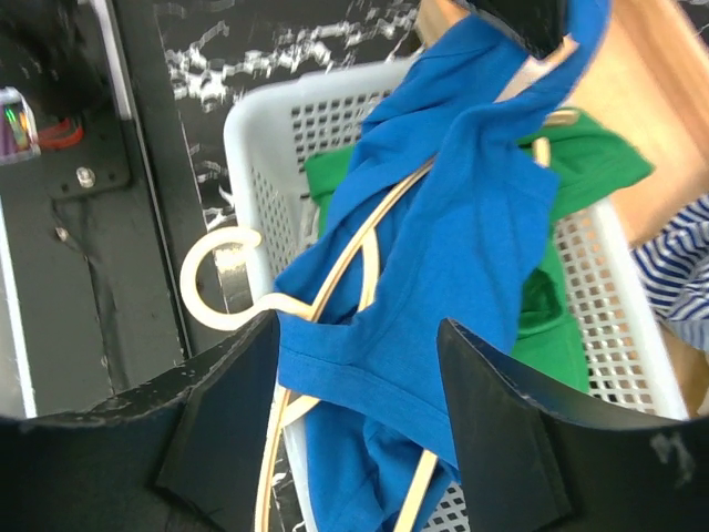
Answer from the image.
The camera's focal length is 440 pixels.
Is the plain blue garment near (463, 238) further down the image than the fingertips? no
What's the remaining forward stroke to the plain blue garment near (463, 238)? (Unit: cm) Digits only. 11.7
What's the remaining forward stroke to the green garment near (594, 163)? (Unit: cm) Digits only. 17.7
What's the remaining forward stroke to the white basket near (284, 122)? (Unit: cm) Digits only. 21.5
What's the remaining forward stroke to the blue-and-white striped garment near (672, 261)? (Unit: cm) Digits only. 15.9
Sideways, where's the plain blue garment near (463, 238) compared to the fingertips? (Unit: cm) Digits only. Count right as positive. +7.1
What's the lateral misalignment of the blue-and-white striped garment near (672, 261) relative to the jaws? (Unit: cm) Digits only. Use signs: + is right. +26.9
